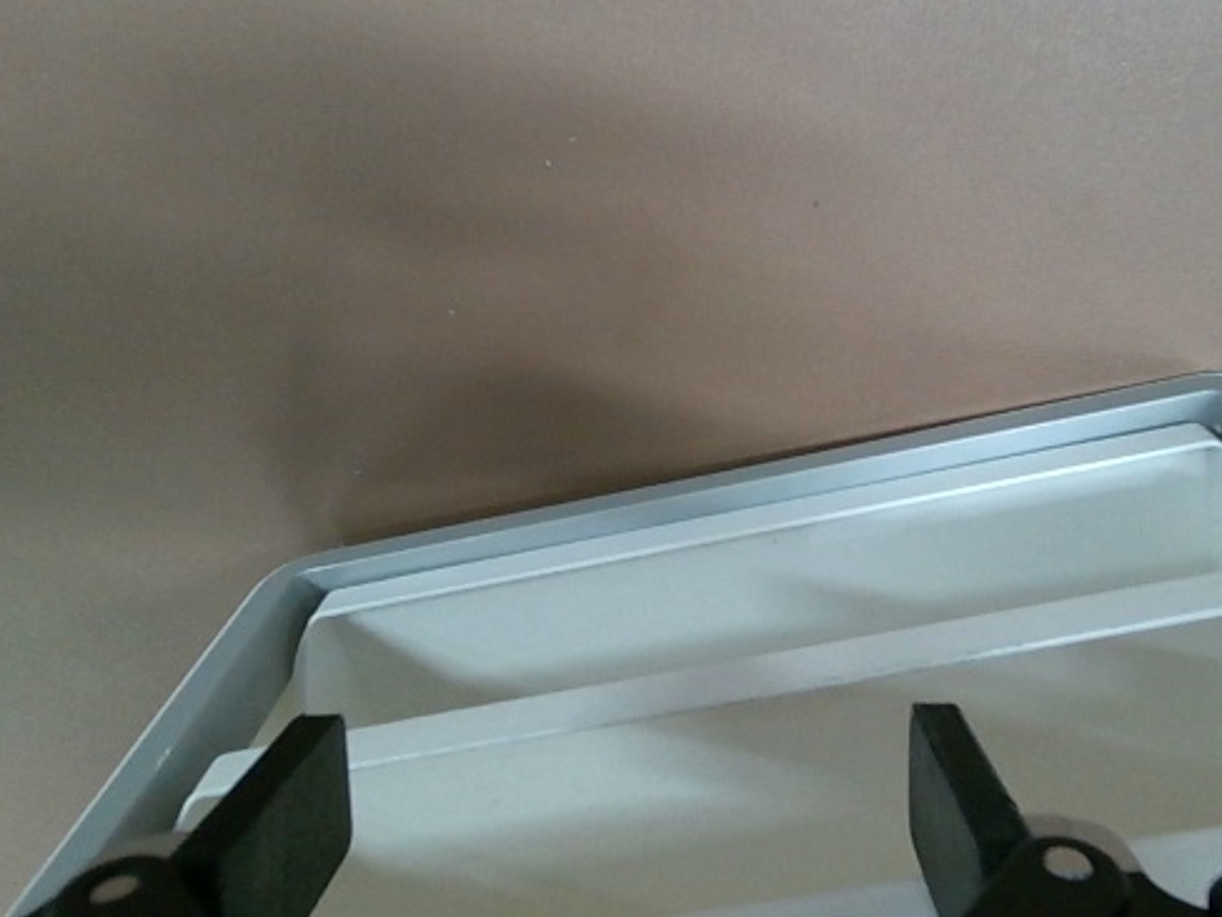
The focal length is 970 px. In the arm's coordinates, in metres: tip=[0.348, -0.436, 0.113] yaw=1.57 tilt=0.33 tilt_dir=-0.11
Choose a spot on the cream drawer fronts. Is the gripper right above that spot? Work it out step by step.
Cream drawer fronts: pixel (840, 580)
Going straight down, the gripper lands at: (673, 417)
Error right in the picture ≈ 0.044 m
Error up in the picture ≈ -0.030 m
Picture right, in the arm's axes = (cos(yaw), sin(yaw)) = (cos(1.57), sin(1.57)) = (0.001, 1.000)
Picture up, in the arm's axes = (-sin(yaw), cos(yaw)) = (-1.000, 0.001)
Move = error right × picture right + error up × picture up = 0.044 × (0.001, 1.000) + (-0.030) × (-1.000, 0.001) = (0.030, 0.044) m
Target = tip + move = (0.348, -0.436) + (0.030, 0.044) = (0.378, -0.392) m
Length of the move = √(0.030² + 0.044²) = 0.053 m
Lined up (within 0.02 m)? 0.053 ≥ 0.02, so no
